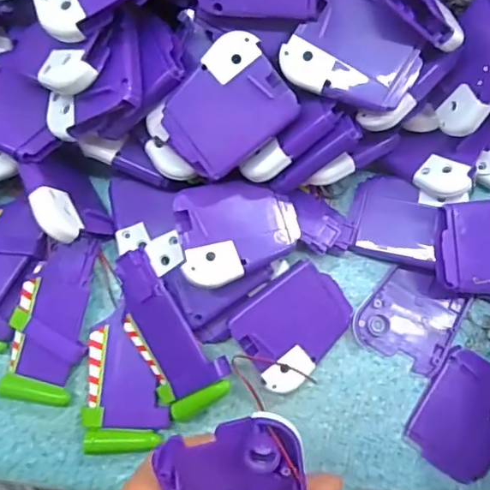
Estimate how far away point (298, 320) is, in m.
0.278
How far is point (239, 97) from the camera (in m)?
0.253
